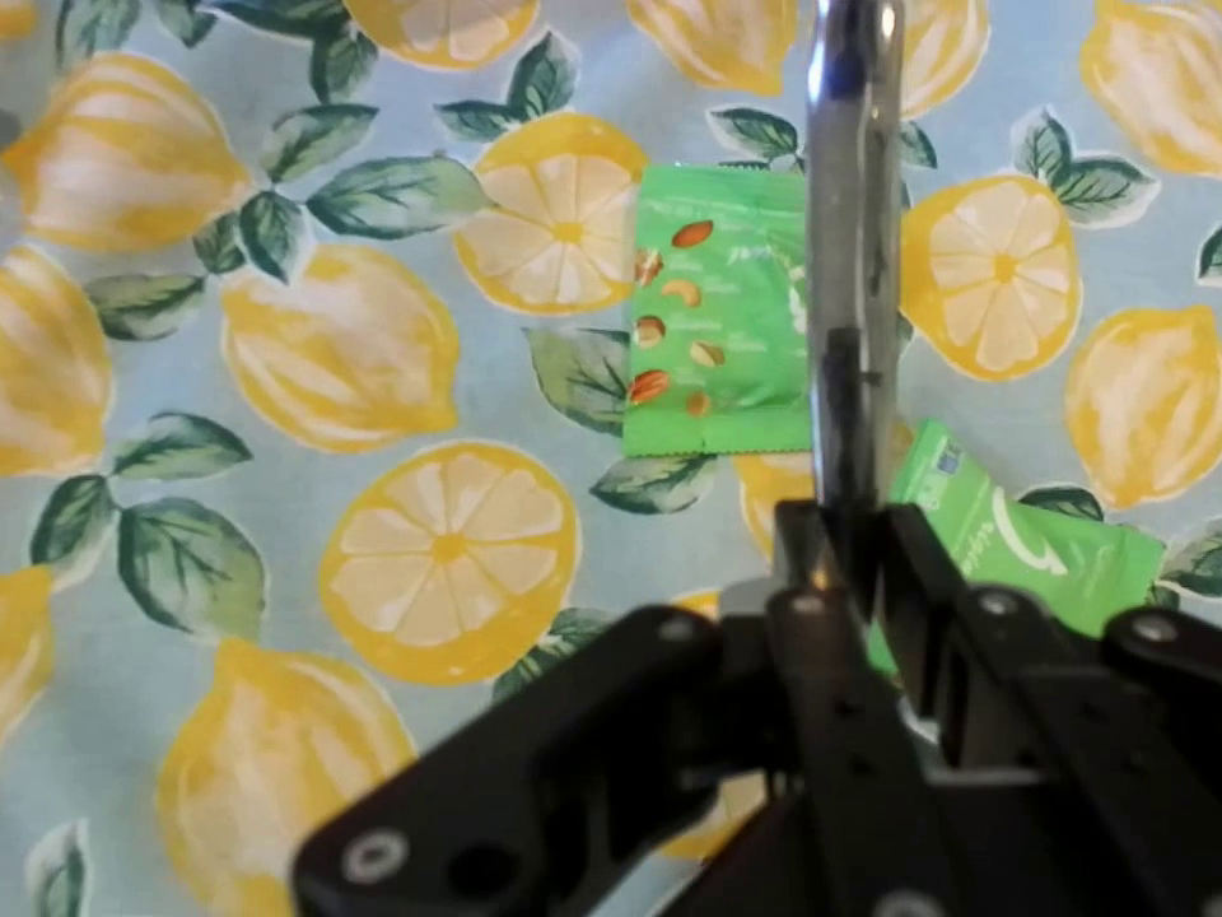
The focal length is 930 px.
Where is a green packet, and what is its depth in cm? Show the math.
Location: (718, 294)
Edges: (709, 167), (717, 452)
Apparent span = √((717 - 709)² + (452 - 167)²) = 285 px
Physical span ≈ 9.9 cm
Depth = focal length · physical span / apparent span = 930 · 9.9 / 285 = 32.3 cm
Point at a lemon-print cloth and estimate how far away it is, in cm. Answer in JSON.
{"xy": [260, 501], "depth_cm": 29.1}
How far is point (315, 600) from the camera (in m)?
0.285
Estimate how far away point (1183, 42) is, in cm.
37.6
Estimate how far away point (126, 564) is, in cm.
28.3
